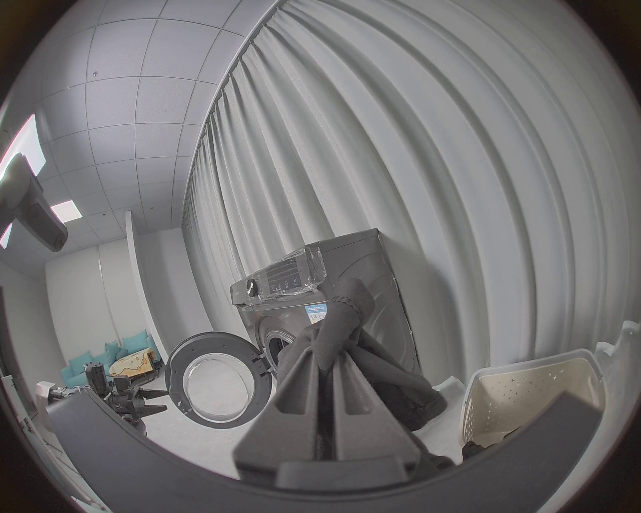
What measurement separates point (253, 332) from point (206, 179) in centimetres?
205.5

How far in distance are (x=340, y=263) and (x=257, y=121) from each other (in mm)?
1326

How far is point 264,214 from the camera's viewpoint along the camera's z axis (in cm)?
121.0

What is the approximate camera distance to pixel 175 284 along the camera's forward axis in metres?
3.30

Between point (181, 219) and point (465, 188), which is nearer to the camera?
point (465, 188)

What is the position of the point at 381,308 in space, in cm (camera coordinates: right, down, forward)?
(18.9, 16.2, 51.2)

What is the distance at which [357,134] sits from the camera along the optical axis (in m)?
0.65

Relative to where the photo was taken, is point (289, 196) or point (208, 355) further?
point (289, 196)

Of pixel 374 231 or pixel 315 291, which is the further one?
pixel 374 231

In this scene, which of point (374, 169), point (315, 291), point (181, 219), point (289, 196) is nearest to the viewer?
point (315, 291)

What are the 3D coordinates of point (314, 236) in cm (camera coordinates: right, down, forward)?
(-3.6, -11.2, 95.8)

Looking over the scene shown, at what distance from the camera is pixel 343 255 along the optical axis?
450mm

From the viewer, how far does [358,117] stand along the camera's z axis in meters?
0.65

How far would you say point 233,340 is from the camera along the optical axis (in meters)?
0.63

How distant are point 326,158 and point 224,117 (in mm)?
1428

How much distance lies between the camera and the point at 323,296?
14.31 inches

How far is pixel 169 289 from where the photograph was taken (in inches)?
125.45

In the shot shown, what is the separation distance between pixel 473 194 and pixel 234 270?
1.86 metres

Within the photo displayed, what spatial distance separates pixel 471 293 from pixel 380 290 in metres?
0.36

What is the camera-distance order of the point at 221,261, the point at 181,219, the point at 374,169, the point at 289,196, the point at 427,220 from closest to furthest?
the point at 427,220 < the point at 374,169 < the point at 289,196 < the point at 221,261 < the point at 181,219

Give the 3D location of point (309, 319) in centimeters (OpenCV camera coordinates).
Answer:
(-2.9, 15.5, 40.9)

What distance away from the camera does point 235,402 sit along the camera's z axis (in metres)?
0.56

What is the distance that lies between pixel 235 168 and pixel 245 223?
0.52m
